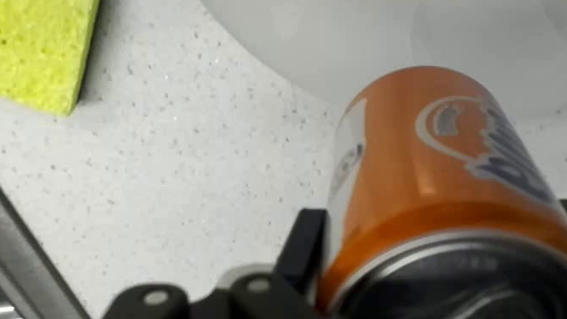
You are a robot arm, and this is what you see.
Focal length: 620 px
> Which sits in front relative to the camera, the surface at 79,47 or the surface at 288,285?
The surface at 288,285.
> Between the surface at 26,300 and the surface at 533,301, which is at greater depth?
The surface at 26,300.
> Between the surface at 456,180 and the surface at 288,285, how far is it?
4.1 cm.
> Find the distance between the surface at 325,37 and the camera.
27.1 cm.
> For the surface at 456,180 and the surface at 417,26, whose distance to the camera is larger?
The surface at 417,26.
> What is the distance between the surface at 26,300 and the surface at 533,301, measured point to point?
39.2 cm.
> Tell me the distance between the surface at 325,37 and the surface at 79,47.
11.5 cm.
